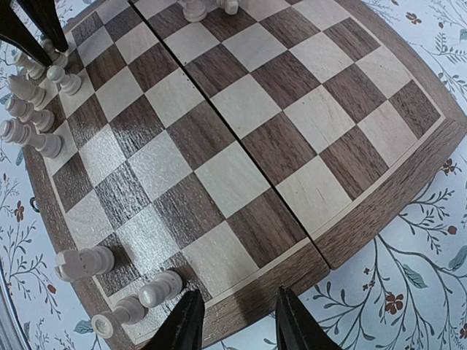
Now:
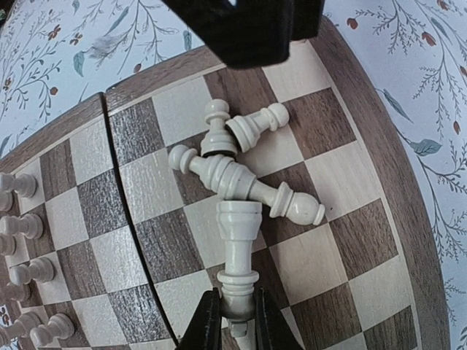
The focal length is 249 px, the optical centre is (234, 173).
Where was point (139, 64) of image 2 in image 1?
out of view
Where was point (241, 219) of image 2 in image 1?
out of view
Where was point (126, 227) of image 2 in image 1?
[142, 23]
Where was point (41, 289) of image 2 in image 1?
[67, 105]
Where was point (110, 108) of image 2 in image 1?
out of view
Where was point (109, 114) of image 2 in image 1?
out of view
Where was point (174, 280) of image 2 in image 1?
[177, 32]
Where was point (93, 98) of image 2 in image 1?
out of view
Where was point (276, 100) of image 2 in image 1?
out of view
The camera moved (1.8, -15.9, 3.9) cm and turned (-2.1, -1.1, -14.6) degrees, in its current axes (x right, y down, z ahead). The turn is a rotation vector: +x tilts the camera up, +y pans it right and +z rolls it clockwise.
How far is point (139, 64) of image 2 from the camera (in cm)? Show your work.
In image 1: out of view, so can't triangulate
Depth ≈ 15.9 cm
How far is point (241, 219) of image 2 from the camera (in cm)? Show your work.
In image 1: out of view, so can't triangulate
Depth ≈ 8.8 cm
